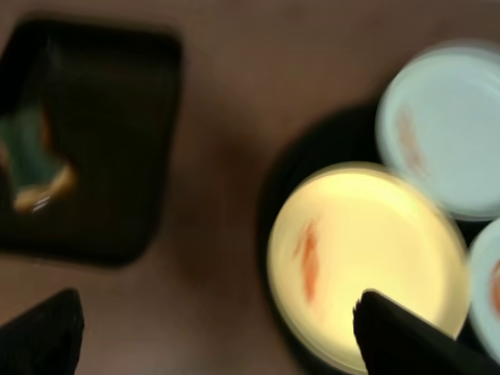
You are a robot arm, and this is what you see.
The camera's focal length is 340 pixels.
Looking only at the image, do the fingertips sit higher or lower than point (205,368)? higher
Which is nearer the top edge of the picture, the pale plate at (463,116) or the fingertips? the pale plate at (463,116)
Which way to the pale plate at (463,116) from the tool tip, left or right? right
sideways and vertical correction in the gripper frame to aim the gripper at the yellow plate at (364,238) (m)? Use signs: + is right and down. 0.144, 0.120
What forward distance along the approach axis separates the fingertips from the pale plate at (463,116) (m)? 0.298
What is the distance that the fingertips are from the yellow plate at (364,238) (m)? 0.281
